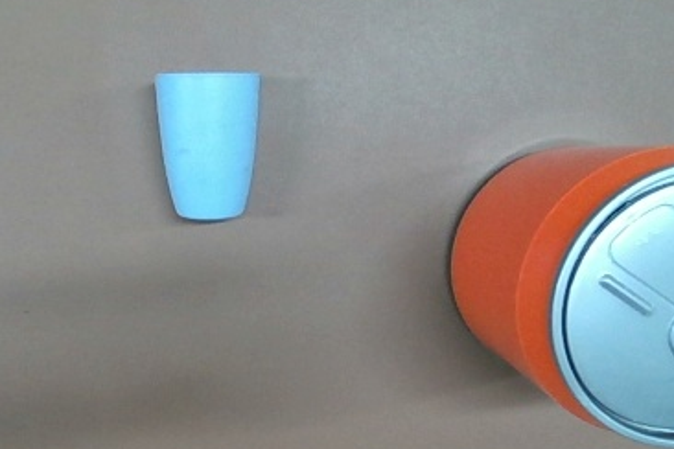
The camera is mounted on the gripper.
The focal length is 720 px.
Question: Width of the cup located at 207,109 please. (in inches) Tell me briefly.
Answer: Probably around 2.7 inches.

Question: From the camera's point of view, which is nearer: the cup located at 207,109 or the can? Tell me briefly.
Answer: Going with the can.

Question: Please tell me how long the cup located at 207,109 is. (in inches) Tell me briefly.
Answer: It's about 4.3 inches long.

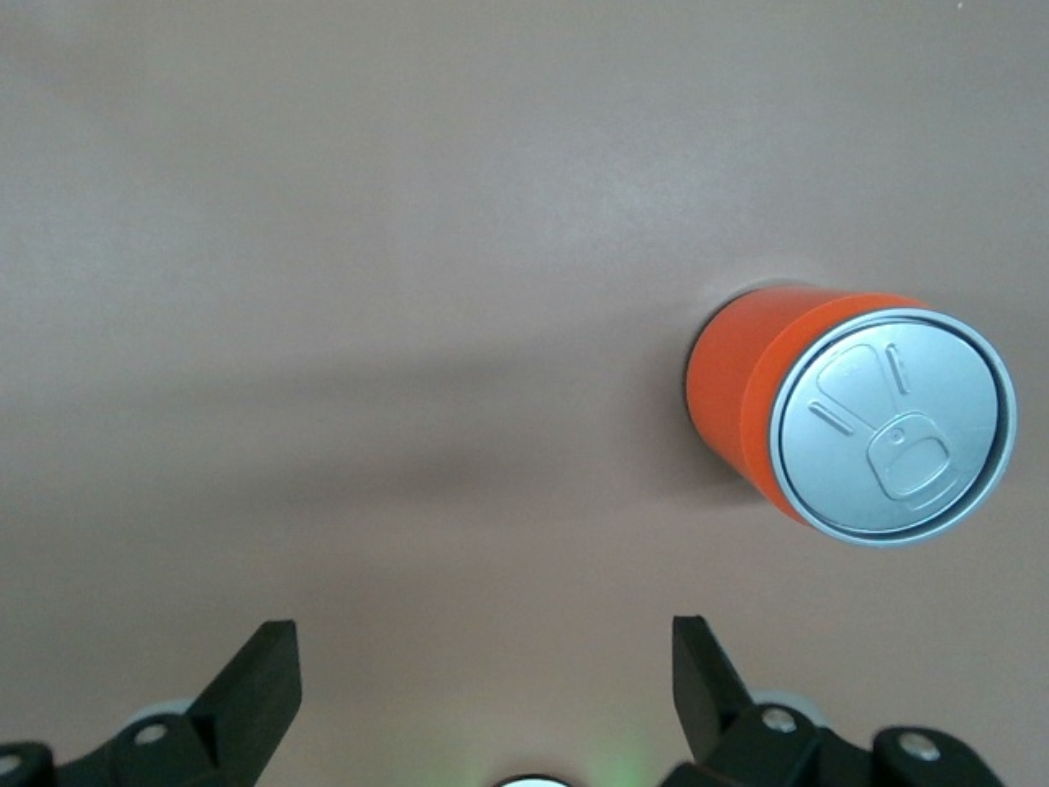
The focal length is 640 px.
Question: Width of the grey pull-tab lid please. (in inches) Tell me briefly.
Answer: Probably around 6.5 inches.

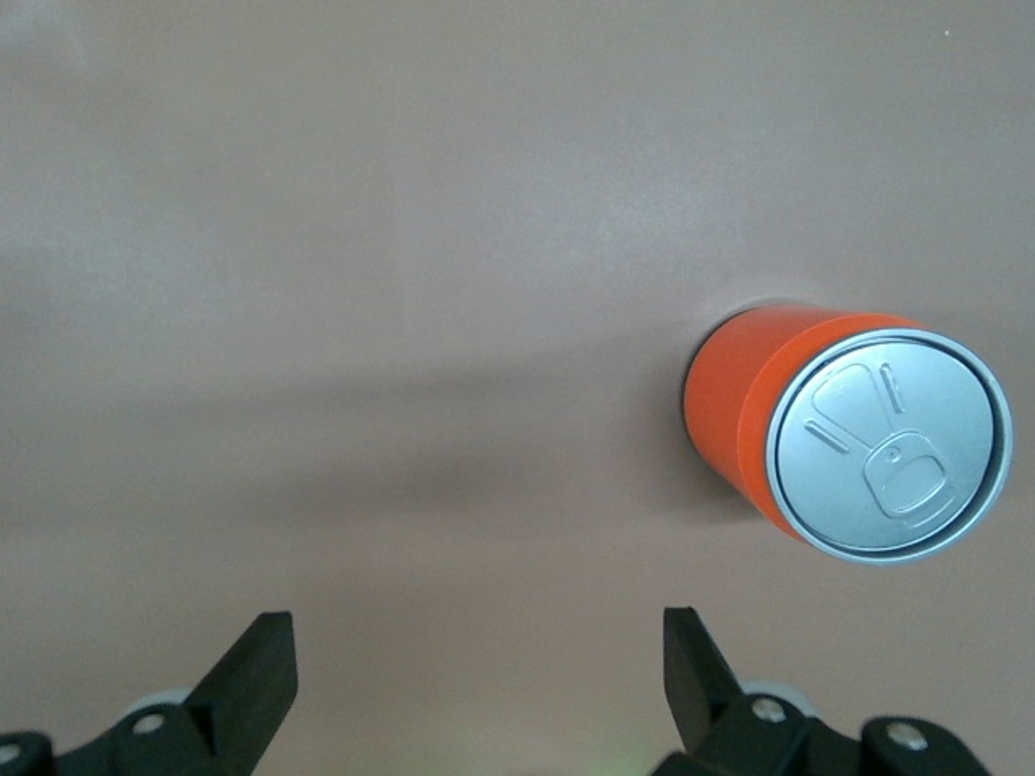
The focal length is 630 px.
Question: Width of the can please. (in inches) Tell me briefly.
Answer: Probably around 6.5 inches.

